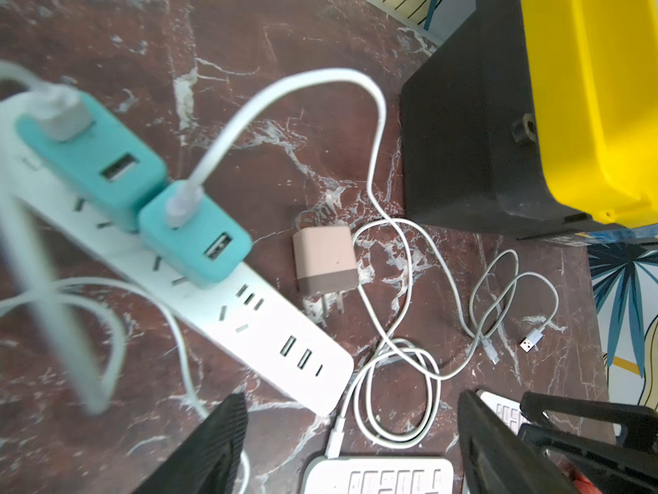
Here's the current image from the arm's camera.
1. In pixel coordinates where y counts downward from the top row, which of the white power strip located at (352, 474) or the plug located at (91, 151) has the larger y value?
The white power strip.
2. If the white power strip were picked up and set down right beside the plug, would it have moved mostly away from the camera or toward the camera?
Toward the camera.
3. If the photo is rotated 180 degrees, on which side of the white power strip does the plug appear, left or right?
Right.
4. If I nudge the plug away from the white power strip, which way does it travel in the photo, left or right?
Left.
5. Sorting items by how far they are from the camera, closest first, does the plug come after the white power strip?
No.
